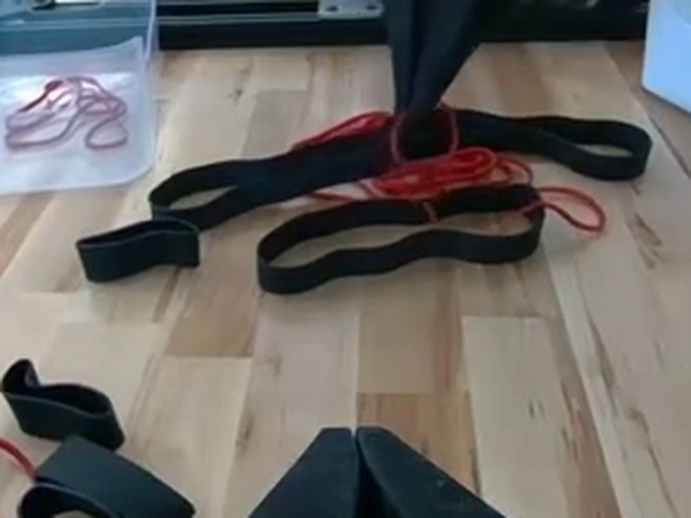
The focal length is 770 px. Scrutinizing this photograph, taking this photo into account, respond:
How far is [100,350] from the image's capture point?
0.322m

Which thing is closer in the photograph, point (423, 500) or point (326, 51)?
point (423, 500)

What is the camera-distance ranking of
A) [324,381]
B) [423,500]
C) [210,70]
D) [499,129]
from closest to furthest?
[423,500], [324,381], [499,129], [210,70]

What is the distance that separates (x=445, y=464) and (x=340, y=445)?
0.182 meters

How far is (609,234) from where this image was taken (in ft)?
1.290

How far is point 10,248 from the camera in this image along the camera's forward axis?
390 mm

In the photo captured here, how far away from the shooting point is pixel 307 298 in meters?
0.352

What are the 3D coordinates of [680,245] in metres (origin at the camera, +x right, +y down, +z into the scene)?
(0.160, -0.005, 0.384)

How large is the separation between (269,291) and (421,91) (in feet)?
0.386

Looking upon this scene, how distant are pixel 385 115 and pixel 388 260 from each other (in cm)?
15.5

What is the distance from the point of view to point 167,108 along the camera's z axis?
536 millimetres

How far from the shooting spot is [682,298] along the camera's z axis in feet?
1.145

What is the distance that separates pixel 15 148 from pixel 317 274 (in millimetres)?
199

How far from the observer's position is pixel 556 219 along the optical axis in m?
0.405

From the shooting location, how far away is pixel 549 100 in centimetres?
52.8

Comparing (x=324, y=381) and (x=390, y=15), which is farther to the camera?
(x=390, y=15)

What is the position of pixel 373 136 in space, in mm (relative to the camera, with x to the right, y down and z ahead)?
(15, -68, 443)

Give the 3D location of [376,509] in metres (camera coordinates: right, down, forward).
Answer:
(0.003, 0.027, 0.082)

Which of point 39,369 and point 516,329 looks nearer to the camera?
point 39,369

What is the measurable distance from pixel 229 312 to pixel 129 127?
150mm

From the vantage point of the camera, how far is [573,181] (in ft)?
1.435

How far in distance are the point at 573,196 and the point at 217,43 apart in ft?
1.106

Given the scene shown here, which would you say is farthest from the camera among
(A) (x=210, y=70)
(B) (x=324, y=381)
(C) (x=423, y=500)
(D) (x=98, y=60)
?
(A) (x=210, y=70)
